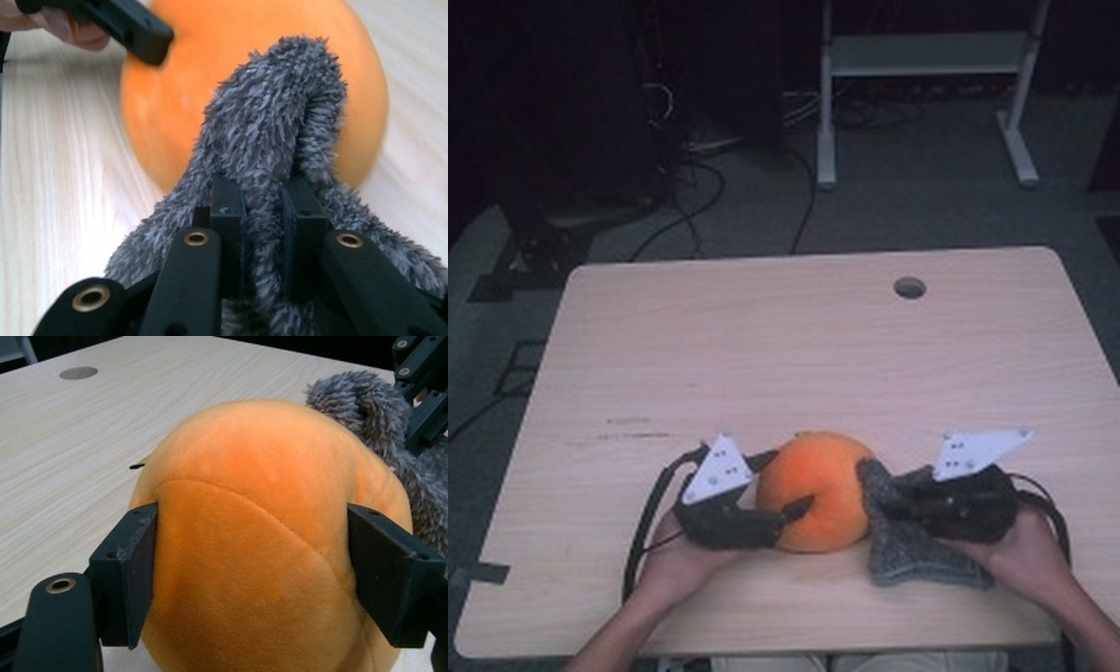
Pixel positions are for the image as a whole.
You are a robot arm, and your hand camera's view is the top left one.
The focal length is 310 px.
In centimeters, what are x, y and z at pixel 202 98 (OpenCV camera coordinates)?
(-0.8, -2.7, 11.7)

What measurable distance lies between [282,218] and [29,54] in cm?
31.9

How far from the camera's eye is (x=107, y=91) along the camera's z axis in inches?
9.82

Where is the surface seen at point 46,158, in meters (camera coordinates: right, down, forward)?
(-0.122, -0.006, 0.209)

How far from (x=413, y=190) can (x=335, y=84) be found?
0.392 feet

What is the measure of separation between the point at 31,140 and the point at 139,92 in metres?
0.131

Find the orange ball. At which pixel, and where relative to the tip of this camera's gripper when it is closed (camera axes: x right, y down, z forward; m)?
(209,69), offset (-0.015, -0.045, 0.007)

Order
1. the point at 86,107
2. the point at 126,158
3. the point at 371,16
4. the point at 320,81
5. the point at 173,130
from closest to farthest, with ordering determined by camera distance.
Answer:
the point at 320,81
the point at 173,130
the point at 126,158
the point at 86,107
the point at 371,16

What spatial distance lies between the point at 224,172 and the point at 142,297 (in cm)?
3.9

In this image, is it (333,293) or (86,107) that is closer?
(333,293)

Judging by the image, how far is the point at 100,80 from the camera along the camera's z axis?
0.852ft

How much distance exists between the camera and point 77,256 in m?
0.164

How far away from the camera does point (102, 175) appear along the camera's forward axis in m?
0.197

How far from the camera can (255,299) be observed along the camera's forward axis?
2.97 inches

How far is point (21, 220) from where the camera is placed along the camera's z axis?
181mm

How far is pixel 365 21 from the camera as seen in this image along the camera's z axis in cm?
28.4

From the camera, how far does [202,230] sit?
0.228 ft

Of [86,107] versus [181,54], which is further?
[86,107]
